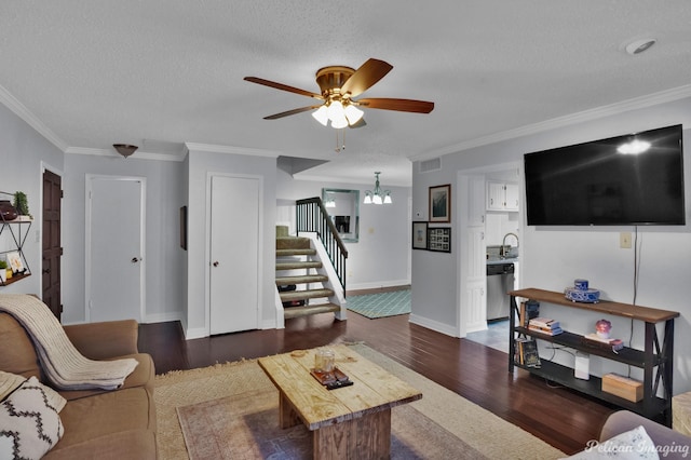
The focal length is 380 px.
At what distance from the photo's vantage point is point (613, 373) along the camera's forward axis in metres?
3.15

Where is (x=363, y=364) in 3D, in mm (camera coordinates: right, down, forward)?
(120, 906, 2566)

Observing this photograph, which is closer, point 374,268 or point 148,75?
point 148,75

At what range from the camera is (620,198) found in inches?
118

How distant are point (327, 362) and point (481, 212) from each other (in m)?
3.23

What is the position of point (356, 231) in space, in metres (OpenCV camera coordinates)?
(0.24, 0.03, 8.13)

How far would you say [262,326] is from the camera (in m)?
4.99

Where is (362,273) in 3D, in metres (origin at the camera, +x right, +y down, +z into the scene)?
(0.36, 0.94, 8.19)

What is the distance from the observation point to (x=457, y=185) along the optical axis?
183 inches

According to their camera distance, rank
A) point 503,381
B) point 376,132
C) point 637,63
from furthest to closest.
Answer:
point 376,132 → point 503,381 → point 637,63

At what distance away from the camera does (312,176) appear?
7.56 meters

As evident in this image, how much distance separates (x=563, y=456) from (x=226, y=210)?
13.3ft

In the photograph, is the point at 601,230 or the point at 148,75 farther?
the point at 601,230

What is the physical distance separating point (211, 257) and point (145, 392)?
106 inches

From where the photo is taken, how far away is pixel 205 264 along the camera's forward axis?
4.65 m

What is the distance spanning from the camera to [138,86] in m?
2.72

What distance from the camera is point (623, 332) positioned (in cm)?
309

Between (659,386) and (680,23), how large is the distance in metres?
2.53

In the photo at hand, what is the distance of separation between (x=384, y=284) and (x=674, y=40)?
6.89 m

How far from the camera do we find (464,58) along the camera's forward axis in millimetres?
2262

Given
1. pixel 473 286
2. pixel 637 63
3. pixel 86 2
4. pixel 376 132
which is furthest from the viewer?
pixel 473 286

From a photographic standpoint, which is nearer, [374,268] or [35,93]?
[35,93]

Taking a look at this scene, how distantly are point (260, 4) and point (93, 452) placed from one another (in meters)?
2.03
